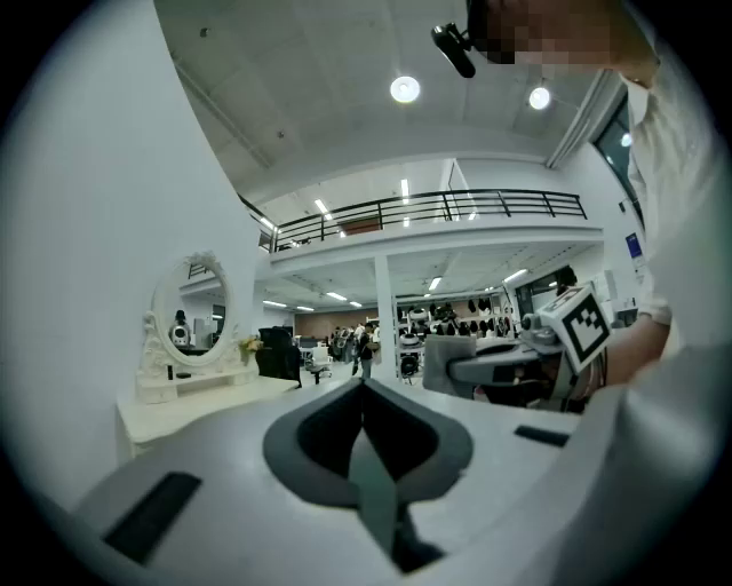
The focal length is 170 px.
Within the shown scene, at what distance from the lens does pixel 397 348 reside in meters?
2.678

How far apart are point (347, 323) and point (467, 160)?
21.145 feet

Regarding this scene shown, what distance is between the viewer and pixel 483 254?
318.1 cm

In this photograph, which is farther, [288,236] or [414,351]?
[288,236]

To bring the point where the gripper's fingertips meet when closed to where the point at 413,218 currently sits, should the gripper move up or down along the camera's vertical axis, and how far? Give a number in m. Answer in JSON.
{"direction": "up", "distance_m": 1.581}

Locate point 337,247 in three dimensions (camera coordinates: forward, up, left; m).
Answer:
(3.293, 0.866, 0.539)

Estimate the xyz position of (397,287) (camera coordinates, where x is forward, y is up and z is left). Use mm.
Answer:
(5050, 115, -955)

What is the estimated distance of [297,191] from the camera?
449.2 centimetres

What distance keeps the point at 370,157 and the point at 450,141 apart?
1.902 m

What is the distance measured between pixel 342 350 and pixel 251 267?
18.493ft

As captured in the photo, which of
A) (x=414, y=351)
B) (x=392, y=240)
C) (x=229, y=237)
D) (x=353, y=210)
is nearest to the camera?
(x=229, y=237)

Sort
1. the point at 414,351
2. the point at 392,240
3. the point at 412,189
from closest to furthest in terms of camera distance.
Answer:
the point at 414,351 < the point at 392,240 < the point at 412,189

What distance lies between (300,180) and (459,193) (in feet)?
12.913

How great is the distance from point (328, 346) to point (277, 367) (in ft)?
17.517

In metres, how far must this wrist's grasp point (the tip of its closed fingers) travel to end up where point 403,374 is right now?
2.881

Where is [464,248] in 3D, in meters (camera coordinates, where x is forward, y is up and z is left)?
(2.895, 0.800, -1.857)

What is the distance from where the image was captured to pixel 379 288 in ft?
9.641

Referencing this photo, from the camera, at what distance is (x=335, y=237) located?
3.327 metres

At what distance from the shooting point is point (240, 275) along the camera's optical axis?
1.185 metres

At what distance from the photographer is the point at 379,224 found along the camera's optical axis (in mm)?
3365

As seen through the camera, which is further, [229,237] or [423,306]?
[423,306]

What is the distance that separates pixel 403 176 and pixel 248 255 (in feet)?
14.860

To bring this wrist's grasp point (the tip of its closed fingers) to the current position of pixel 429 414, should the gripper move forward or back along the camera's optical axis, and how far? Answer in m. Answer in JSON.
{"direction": "back", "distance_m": 0.048}

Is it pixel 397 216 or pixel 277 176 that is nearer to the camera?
pixel 397 216

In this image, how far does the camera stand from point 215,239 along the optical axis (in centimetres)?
95.2

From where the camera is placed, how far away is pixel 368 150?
132.39 inches

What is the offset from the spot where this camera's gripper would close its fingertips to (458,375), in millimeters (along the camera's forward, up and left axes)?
(34, -28, -81)
